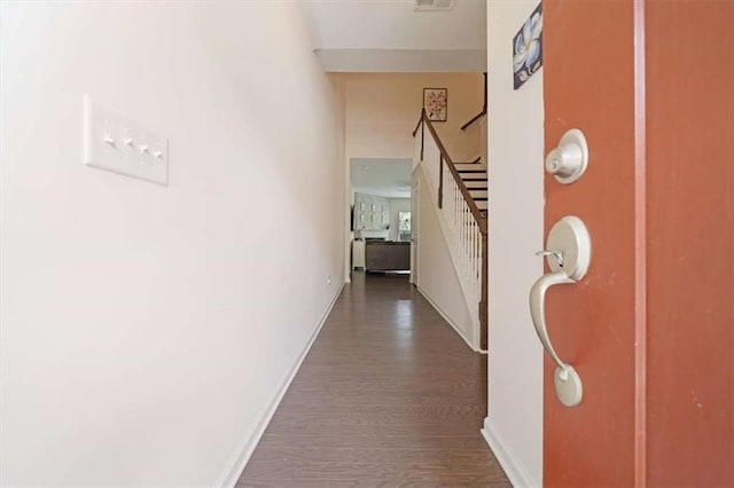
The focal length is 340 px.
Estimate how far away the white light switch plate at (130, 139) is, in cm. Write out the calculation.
Opposite edges: (83, 130), (169, 152)
Physical size ≈ 20.2 cm
Size in the image = √((169 - 83)² + (152 - 130)²) = 89 px
Distance from the camera = focal length · physical size / size in the image = 340 · 20.2 / 89 = 77.2 cm
